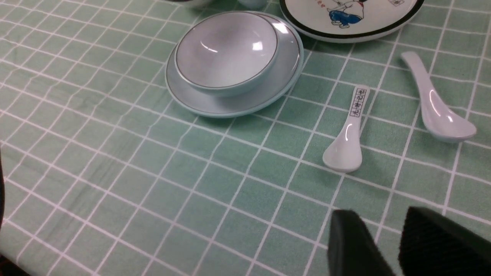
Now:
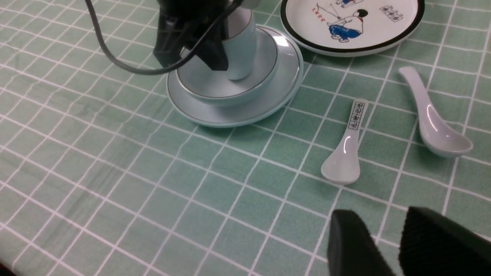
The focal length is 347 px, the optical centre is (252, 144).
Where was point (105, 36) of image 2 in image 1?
[103, 28]
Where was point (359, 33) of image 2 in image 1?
[359, 18]
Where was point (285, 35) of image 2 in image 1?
[285, 22]
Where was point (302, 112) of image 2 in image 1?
[303, 101]
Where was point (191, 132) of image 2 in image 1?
[191, 123]
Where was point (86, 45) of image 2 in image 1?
[83, 37]
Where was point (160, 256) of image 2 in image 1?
[163, 248]
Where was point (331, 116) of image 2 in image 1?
[332, 104]
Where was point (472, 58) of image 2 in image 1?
[475, 41]
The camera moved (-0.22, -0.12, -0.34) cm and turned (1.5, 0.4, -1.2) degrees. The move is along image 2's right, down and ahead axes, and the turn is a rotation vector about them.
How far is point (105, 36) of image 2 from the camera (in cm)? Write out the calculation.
Match in image 1: (103, 28)
Lens distortion: small
With the camera's turn undone = (103, 28) rotated by (-1.5, -0.4, 1.2) degrees = (104, 35)
Parallax in x = 104 - 105 = -1 px, too small to triangulate
Depth ~ 57.6 cm
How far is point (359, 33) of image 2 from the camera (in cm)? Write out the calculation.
Match in image 1: (359, 18)
Lens distortion: small
With the camera's turn undone = (359, 18) rotated by (-1.5, -0.4, 1.2) degrees = (358, 31)
Parallax in y = 31 - 33 = -2 px, too small to triangulate
Depth ~ 47.6 cm
